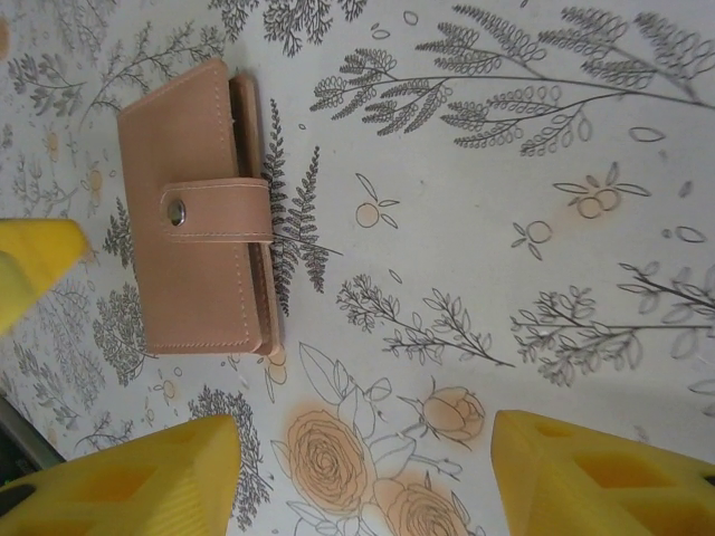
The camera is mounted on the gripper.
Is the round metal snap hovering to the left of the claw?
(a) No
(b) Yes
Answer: b
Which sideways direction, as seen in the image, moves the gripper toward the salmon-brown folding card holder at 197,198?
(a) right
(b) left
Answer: b
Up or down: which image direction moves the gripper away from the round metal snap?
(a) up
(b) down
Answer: b
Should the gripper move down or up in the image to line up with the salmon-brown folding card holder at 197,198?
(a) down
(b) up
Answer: b
